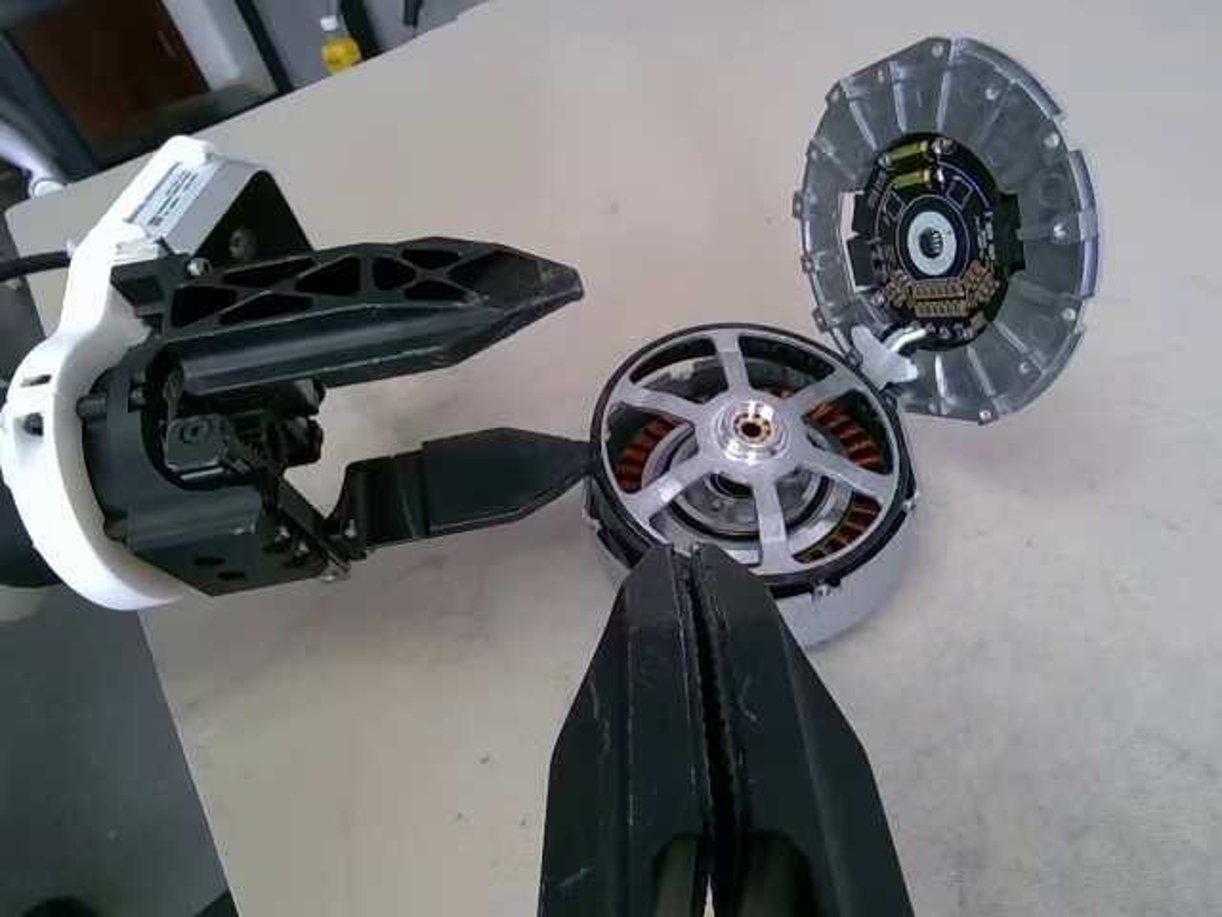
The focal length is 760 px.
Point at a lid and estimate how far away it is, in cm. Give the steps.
Pixel: (944, 205)
Edges: (919, 44), (978, 422)
Span in the image = √((978 - 919)² + (422 - 44)²) = 383 px
Physical span ≈ 8.8 cm
Depth = focal length × physical span / span in the image = 760 × 8.8 / 383 = 17.5 cm
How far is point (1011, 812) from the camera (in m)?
0.154
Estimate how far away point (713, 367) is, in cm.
21.0
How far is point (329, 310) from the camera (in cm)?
14.0
